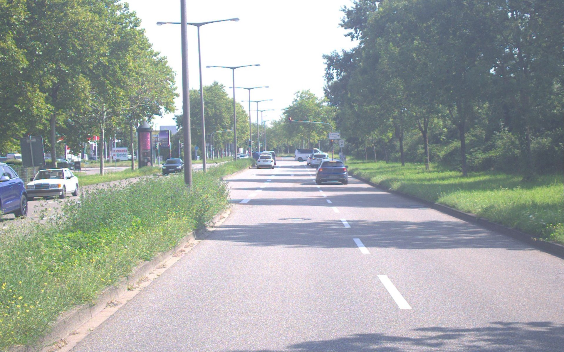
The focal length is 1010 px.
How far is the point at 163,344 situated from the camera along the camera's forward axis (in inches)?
324

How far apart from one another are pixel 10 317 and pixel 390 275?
704cm

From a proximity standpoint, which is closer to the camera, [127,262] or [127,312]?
[127,312]

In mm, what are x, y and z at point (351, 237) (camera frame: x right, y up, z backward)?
(1366, -1224, -19154)

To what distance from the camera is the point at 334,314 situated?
9.92m

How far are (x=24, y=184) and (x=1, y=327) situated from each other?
20.7 metres

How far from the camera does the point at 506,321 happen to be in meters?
9.45

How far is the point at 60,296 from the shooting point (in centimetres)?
892

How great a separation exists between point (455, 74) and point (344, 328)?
2987 centimetres

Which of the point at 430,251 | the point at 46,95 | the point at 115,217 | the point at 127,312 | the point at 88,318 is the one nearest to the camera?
the point at 88,318

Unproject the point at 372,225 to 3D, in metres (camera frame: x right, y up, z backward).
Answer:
(2.04, -1.17, -22.28)

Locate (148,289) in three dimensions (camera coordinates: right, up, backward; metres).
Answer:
(-1.50, -1.32, -11.47)

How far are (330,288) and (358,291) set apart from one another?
0.37 meters

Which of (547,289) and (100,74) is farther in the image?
(100,74)

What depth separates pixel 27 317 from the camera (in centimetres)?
746

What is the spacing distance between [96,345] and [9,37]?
120 feet

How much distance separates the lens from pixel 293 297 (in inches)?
430

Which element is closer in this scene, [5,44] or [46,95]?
[5,44]

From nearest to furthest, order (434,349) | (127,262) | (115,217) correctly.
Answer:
(434,349) → (127,262) → (115,217)

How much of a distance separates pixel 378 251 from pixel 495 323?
708cm

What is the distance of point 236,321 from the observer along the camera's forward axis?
9.35 metres

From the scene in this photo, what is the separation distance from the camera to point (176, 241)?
1525cm

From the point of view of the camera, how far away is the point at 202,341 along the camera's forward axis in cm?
840
